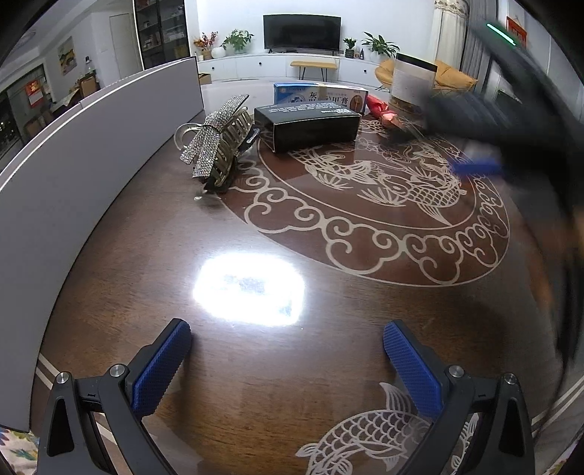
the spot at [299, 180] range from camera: 19.2 cm.
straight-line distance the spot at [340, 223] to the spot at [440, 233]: 8.6 cm.
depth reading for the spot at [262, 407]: 8.6 cm.
